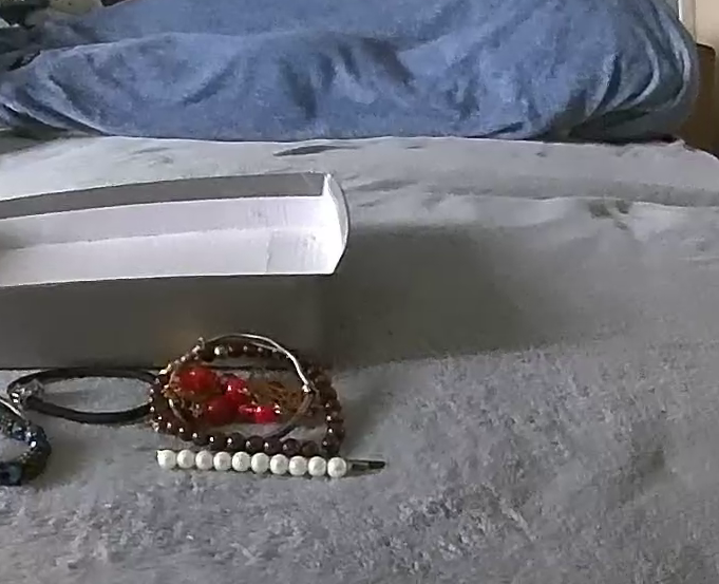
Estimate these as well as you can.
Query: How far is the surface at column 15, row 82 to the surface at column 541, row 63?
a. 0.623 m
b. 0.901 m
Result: b.
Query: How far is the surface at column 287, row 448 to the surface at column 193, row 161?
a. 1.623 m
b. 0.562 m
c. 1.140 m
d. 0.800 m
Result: b.
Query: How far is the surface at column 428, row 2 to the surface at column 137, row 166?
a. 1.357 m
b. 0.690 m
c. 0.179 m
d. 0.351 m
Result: b.
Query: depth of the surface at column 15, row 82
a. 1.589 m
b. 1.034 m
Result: b.
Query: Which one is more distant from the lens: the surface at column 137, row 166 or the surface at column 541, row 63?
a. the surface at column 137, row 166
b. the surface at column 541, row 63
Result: b.
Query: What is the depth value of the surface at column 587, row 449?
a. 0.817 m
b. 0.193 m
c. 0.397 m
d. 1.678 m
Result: b.
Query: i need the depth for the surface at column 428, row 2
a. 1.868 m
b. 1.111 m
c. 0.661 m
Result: b.
